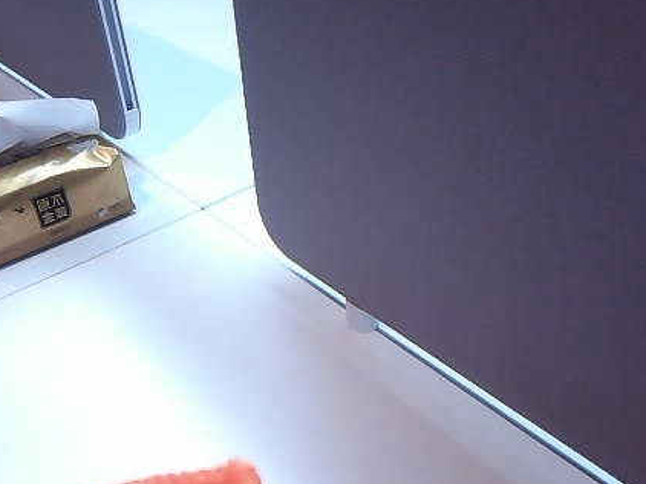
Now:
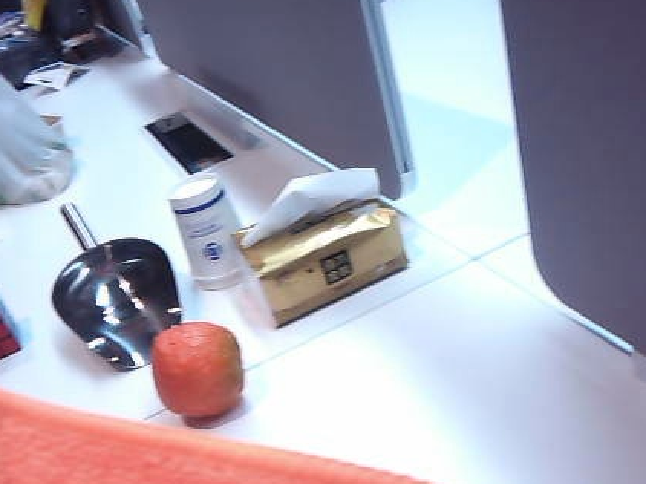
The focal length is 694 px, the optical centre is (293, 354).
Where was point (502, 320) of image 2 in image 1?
[230, 272]
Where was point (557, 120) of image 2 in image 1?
[281, 67]
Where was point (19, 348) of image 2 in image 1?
out of view
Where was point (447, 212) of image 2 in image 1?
[175, 157]
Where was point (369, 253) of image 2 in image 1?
[90, 194]
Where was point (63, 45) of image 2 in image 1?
out of view
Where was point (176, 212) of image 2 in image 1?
out of view
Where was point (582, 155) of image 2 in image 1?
[304, 106]
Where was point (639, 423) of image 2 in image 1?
[352, 371]
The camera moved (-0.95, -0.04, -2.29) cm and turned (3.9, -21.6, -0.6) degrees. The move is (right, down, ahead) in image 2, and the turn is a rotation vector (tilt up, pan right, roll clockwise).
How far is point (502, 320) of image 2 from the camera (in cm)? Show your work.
Same point in image 1: (230, 272)
Lens distortion: small
Corrected for the turn = (230, 272) rotated by (-3.9, 21.6, 0.6) degrees = (498, 319)
Shift in x = 498 − 502 = -4 px, too small to triangulate
Estimated depth ≈ 52.8 cm
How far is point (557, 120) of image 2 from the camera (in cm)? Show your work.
Same point in image 1: (281, 67)
Lens distortion: small
Corrected for the turn = (281, 67) rotated by (-3.9, 21.6, 0.6) degrees = (554, 105)
Shift in y = 105 − 120 = -15 px
Pixels from centre = 105 − 354 = -249 px
Depth = (focal length × move down − pixels from centre × move ahead) ÷ shift = (694 × (-0.04) − (-249) × (-2.29)) ÷ (-15) = (-27.76 − 570.21) ÷ (-15) = -597.97 ÷ (-15) = 39.9 cm
